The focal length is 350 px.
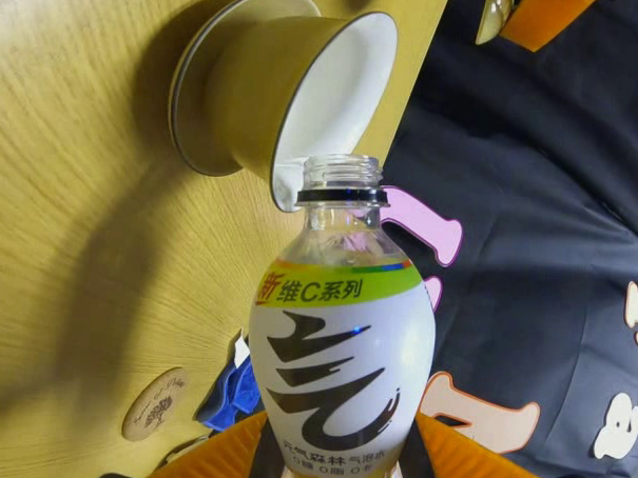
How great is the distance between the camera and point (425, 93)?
876 millimetres

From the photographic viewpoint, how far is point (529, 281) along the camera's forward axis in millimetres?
693

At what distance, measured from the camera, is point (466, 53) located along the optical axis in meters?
0.77

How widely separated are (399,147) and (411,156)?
0.04 m

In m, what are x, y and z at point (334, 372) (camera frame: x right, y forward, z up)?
(0.003, 0.078, -0.037)

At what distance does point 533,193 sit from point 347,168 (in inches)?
34.63

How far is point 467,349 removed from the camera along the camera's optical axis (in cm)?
65.7

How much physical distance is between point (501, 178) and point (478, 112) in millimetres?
245

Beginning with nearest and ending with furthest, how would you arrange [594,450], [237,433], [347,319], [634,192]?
[347,319] < [237,433] < [594,450] < [634,192]

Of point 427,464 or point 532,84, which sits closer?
point 427,464

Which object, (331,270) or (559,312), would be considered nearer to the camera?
(331,270)

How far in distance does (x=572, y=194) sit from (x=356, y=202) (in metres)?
0.96

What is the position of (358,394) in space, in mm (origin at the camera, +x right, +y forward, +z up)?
(10, 79, -45)

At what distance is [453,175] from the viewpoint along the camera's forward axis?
31.86 inches

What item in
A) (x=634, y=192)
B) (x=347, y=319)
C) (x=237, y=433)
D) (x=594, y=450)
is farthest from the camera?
(x=634, y=192)

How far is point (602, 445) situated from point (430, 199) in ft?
3.01

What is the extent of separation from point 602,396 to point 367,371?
37.20 inches

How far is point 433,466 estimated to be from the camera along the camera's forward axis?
0.08 m

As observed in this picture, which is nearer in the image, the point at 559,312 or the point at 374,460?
the point at 374,460

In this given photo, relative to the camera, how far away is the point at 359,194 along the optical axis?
97 mm

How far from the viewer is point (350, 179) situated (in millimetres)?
97

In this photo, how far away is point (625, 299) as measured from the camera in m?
0.65

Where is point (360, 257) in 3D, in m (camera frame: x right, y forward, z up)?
(0.011, 0.089, -0.005)
